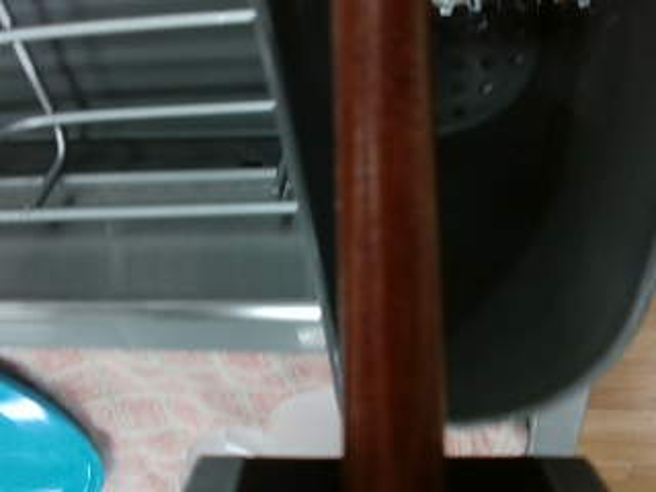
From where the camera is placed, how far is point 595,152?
12.8cm

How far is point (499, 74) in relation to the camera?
18.7cm

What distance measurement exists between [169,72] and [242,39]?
3.2 cm

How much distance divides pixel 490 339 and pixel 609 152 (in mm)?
48

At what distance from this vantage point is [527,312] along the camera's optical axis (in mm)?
138

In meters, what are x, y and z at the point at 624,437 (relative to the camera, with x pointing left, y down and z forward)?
(-0.187, 0.126, 0.414)

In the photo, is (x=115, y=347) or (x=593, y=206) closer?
(x=593, y=206)

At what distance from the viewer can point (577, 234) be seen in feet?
0.43

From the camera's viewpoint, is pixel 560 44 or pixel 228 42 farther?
pixel 228 42

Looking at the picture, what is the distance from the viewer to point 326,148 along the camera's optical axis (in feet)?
0.34

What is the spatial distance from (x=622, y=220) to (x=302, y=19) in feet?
0.21

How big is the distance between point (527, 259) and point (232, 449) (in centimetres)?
15.8

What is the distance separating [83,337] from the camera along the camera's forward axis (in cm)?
19.2

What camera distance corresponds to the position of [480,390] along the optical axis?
5.32 inches

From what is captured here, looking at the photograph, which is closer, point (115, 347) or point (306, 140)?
point (306, 140)

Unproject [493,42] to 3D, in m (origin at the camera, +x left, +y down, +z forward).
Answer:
(-0.044, -0.058, 0.181)

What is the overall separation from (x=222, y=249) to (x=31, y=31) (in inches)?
3.66

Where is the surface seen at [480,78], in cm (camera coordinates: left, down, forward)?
(-4.3, -5.0, 18.9)

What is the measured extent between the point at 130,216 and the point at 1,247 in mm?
44

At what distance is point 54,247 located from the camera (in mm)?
202

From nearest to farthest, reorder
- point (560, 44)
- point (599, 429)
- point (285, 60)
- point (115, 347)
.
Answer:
point (285, 60), point (560, 44), point (115, 347), point (599, 429)

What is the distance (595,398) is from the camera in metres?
0.39

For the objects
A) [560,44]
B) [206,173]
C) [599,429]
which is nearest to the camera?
[560,44]
